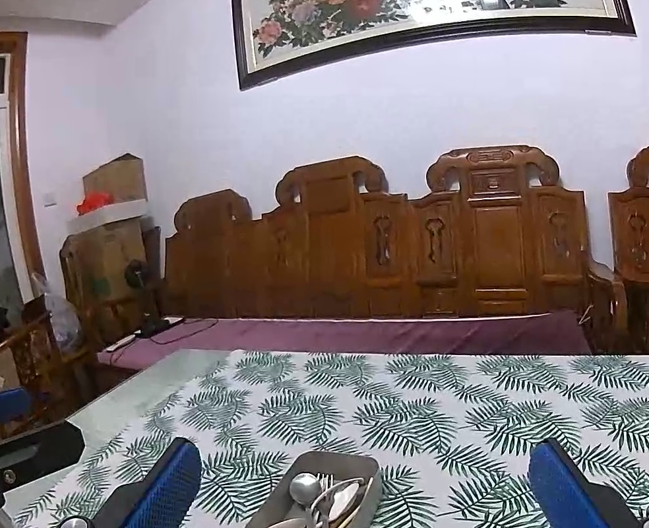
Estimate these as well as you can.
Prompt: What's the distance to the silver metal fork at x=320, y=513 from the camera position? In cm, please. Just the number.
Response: 45.9

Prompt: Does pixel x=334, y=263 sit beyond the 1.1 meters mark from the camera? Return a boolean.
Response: True

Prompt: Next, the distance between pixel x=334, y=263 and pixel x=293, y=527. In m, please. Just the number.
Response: 1.389

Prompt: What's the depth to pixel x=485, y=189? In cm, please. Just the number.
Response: 148.0

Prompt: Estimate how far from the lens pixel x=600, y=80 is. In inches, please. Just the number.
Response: 47.8

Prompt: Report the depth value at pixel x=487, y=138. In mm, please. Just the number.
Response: 1473

